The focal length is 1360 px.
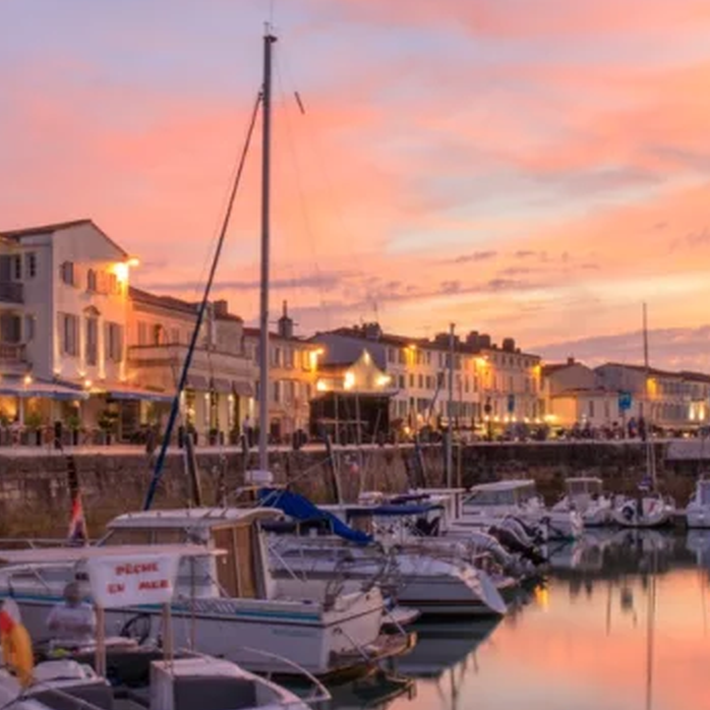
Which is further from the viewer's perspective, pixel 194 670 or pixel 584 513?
pixel 584 513

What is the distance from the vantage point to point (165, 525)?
892 inches

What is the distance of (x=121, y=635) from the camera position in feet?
71.7

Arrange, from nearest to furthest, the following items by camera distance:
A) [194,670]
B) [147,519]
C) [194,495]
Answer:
[194,670] → [147,519] → [194,495]

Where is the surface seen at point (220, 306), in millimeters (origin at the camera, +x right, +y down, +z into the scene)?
(-7438, -2689, 75336)

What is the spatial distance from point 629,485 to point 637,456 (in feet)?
6.02

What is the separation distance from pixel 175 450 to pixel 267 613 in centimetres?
2483

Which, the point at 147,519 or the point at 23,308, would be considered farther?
the point at 23,308

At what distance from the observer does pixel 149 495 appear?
2767 centimetres

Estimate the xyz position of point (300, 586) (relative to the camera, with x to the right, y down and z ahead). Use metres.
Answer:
(-1.09, 4.63, 26.93)

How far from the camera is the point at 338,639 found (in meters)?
23.2

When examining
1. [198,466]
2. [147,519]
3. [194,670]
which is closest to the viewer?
[194,670]

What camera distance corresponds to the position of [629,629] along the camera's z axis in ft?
110

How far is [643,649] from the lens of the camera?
30.3 meters

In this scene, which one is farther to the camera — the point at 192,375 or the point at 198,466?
the point at 192,375

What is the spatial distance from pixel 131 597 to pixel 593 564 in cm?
3813

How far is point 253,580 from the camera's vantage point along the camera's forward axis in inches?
922

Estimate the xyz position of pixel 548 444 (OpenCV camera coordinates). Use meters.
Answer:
(11.01, 5.14, 78.13)

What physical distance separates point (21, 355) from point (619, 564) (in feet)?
80.2

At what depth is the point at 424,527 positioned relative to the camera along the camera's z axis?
42114 millimetres

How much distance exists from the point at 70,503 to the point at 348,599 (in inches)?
680

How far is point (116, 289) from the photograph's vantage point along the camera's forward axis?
59103mm

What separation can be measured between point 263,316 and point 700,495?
133 ft
